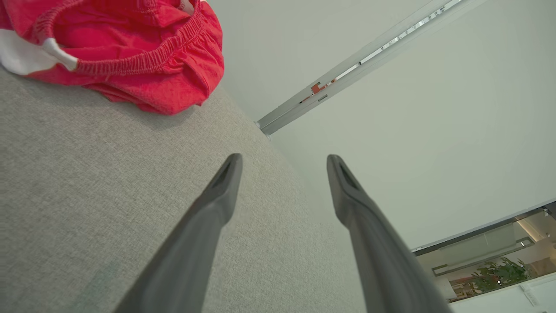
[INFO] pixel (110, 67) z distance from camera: 162 millimetres
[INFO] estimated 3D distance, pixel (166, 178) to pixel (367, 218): 200 millimetres
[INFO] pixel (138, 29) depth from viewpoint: 201 millimetres
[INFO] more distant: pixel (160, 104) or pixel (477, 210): Pixel (477, 210)
